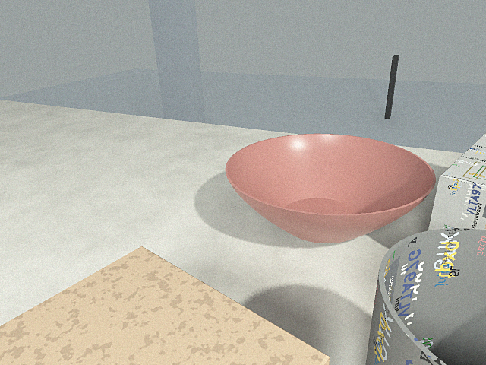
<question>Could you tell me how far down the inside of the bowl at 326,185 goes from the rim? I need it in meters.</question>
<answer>0.054 metres</answer>
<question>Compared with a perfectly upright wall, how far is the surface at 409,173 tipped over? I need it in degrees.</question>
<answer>35°</answer>
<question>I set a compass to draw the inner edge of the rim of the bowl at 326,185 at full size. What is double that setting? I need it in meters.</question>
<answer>0.173 metres</answer>
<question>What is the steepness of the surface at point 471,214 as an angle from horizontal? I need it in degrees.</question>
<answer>90°</answer>
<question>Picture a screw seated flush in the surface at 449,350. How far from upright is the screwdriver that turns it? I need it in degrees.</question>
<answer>88°</answer>
